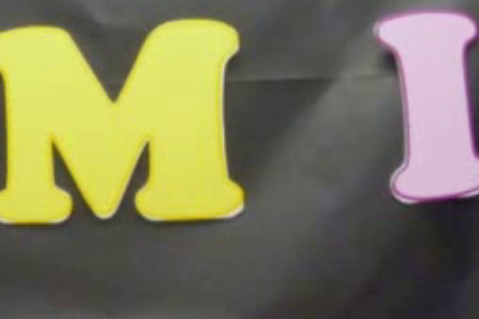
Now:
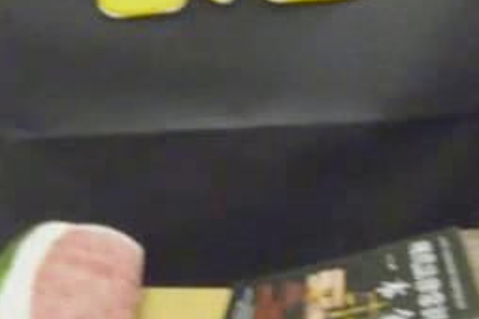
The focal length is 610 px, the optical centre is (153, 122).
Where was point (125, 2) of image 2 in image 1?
[15, 210]
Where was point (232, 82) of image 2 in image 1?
[108, 289]
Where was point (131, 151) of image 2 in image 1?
out of view
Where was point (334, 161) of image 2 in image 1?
out of view
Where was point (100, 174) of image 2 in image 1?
out of view
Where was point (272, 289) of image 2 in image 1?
out of view
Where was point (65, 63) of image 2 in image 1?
out of view
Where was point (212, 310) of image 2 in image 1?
out of view
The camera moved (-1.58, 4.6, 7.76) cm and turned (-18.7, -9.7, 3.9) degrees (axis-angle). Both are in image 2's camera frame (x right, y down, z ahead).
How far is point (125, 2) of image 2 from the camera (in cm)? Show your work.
In image 1: (15, 210)
Lens distortion: too large to triangulate
Depth by eye: about 77.1 cm
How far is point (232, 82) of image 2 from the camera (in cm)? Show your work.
In image 1: (108, 289)
Lens distortion: too large to triangulate
Depth by eye: about 77.0 cm
